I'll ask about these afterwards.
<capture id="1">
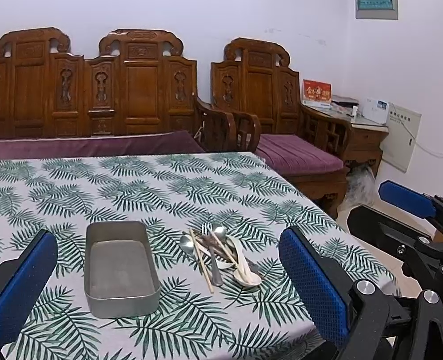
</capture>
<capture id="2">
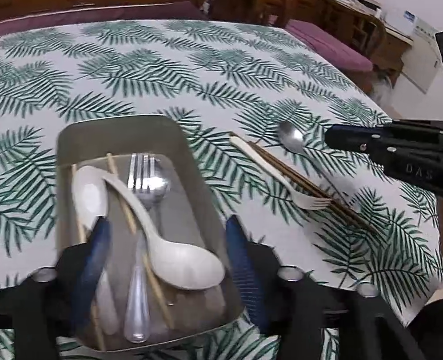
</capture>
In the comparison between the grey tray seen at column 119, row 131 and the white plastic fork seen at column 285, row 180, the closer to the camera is the grey tray.
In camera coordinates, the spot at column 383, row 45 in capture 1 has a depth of 5.6 feet.
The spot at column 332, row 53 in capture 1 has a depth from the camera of 6.6 feet.
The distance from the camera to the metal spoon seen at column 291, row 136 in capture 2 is 1.2 feet.
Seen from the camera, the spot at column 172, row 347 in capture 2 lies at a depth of 0.6 feet.
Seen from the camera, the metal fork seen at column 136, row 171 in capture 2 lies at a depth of 0.9 feet.
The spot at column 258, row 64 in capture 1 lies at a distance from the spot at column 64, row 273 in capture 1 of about 5.7 feet.
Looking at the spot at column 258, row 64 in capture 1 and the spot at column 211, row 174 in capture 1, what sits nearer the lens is the spot at column 211, row 174 in capture 1.
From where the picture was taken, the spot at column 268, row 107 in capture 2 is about 1.4 feet away.
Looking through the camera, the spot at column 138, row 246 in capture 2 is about 0.7 feet away.
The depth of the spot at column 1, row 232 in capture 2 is 0.6 feet.
